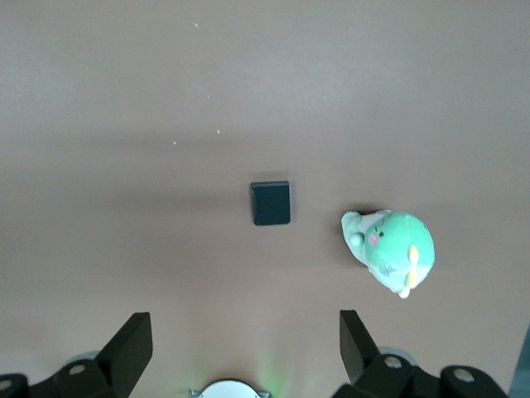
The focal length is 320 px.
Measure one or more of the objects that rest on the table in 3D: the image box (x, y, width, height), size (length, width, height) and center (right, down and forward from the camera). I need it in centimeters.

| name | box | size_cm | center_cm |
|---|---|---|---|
| green plush toy | [341, 210, 94, 88] | [11.2, 9.2, 18.3] | [20.1, 6.2, 54.8] |

